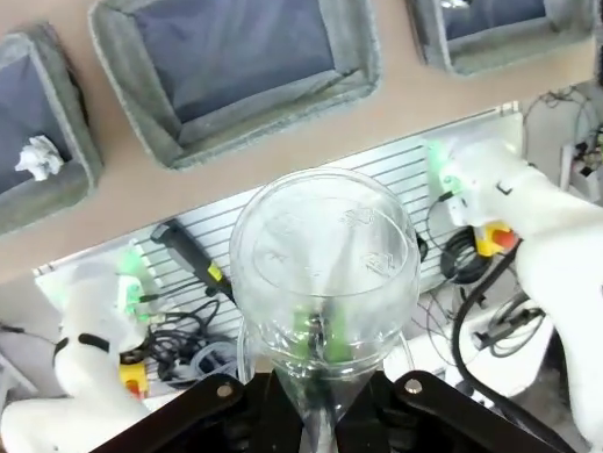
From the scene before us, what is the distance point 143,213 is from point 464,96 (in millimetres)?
504

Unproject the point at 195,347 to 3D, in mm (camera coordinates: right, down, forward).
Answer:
(-242, 280, 922)

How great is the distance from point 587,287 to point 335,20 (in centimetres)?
49.2

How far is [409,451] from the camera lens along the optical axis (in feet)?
0.329

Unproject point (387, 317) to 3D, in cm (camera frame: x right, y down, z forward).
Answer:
(2.4, 2.5, 11.4)

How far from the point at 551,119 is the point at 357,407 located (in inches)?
82.54

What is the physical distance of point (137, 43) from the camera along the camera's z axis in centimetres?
43.3

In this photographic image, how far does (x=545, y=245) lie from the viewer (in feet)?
1.747

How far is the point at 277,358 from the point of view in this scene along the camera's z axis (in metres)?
0.110

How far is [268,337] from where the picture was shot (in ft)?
0.368

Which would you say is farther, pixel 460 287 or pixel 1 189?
pixel 460 287

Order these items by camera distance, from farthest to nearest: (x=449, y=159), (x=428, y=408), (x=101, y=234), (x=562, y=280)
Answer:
(x=449, y=159) > (x=101, y=234) > (x=562, y=280) > (x=428, y=408)

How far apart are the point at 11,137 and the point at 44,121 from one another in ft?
0.189

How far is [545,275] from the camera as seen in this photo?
0.522m

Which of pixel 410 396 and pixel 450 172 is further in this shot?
pixel 450 172

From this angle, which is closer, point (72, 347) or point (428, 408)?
point (428, 408)

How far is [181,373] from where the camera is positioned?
951mm

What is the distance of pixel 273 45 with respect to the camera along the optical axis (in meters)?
0.483

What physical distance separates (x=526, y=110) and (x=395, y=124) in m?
1.445

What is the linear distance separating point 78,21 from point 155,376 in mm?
833

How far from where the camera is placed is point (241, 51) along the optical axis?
0.478 m

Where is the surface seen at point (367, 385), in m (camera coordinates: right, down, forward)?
(0.018, 0.042, 0.105)

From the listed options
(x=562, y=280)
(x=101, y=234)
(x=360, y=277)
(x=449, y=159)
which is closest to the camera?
(x=360, y=277)
